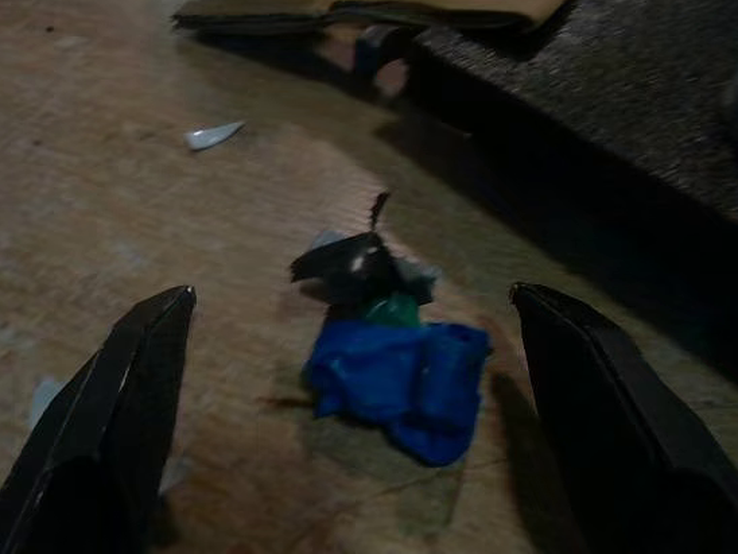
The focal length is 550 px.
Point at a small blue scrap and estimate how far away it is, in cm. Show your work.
Position in the image: (403, 379)
Endpoints: (305, 371), (480, 401)
Apparent span = sqrt((480 - 305)**2 + (401 - 371)**2) = 178 px
True span ~ 3.3 cm
Distance from the camera = focal length * true span / apparent span = 550 * 3.3 / 178 = 10.2 cm
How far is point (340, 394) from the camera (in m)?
0.104
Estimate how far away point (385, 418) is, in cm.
10.2
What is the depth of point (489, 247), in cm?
14.2
